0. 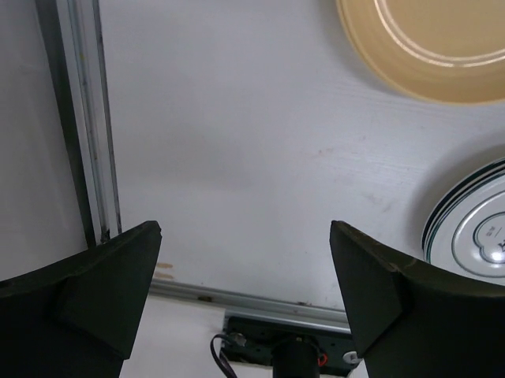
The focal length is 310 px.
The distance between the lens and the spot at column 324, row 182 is 0.304 metres.
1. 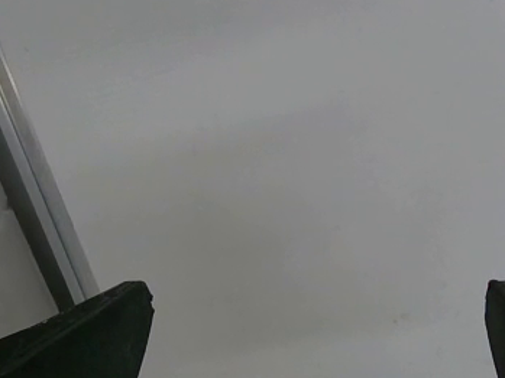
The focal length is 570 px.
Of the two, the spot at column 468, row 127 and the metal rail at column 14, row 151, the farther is the metal rail at column 14, row 151.
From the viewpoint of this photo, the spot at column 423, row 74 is 0.301 metres away.
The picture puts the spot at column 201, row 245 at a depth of 0.373 metres.
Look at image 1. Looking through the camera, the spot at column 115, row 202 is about 0.383 metres away.
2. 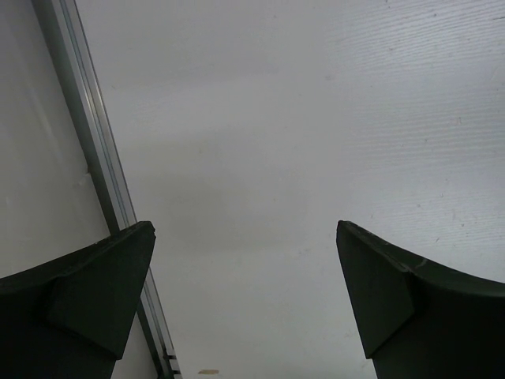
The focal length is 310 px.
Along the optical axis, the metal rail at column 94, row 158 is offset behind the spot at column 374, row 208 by 0.089 metres.
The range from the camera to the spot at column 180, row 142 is 0.344 metres.
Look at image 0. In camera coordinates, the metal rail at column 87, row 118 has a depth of 0.332 metres.
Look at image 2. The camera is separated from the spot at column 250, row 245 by 0.370 metres.
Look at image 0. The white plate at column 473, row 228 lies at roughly 0.301 metres from the camera.
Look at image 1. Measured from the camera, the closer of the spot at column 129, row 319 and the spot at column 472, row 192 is the spot at column 129, row 319.
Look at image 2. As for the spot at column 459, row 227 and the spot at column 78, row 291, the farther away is the spot at column 459, row 227.
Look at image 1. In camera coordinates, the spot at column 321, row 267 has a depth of 0.351 metres.
